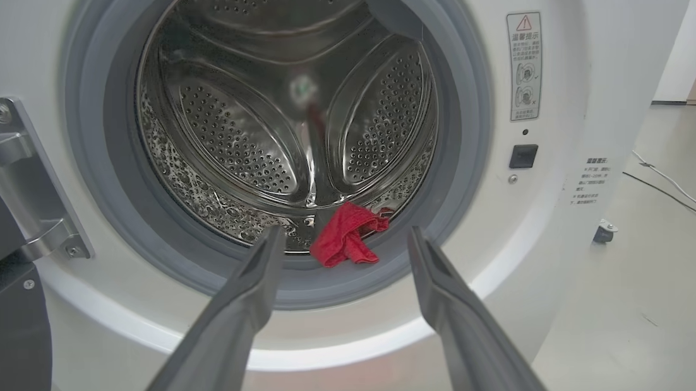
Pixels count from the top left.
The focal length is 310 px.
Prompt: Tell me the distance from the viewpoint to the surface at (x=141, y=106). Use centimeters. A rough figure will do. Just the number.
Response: 29

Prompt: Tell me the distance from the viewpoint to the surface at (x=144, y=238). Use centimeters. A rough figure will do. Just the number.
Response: 27

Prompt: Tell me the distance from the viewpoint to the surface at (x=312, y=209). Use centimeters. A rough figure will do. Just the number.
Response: 66

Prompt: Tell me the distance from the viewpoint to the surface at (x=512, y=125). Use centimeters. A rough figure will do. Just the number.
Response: 25

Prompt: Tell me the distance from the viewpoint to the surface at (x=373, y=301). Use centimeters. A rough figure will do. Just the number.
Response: 33

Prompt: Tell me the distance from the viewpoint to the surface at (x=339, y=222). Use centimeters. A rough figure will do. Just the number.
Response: 34

